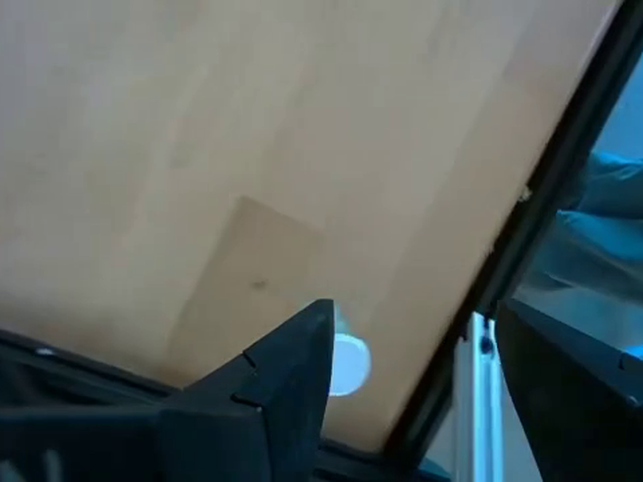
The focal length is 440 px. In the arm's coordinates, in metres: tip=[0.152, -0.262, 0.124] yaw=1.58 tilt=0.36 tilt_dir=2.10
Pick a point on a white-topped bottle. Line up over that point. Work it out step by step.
White-topped bottle: pixel (348, 362)
Going straight down, the gripper lands at: (314, 239)
Offset right in the picture ≈ 0.004 m
Offset up in the picture ≈ -0.046 m
Picture right, in the arm's axes = (cos(yaw), sin(yaw)) = (cos(1.58), sin(1.58)) = (-0.009, 1.000)
Picture up, in the arm's axes = (-sin(yaw), cos(yaw)) = (-1.000, -0.009)
Move = offset right · picture right + offset up · picture up = 0.004 · (-0.009, 1.000) + (-0.046) · (-1.000, -0.009) = (0.046, 0.004) m
New position = tip + move = (0.152, -0.262) + (0.046, 0.004) = (0.198, -0.258) m
Length of the move = √(0.046² + 0.004²) = 0.046 m
Lined up already (within 0.02 m)? 0.046 ≥ 0.02, so no
